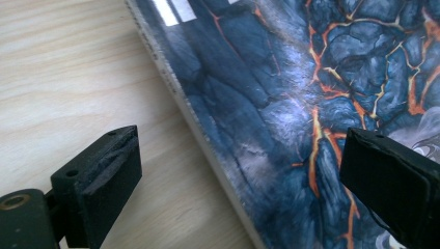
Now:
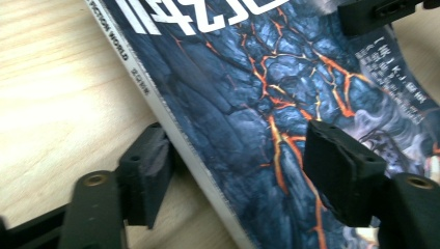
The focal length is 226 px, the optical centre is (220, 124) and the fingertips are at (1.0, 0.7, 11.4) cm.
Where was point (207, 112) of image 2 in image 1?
[236, 108]
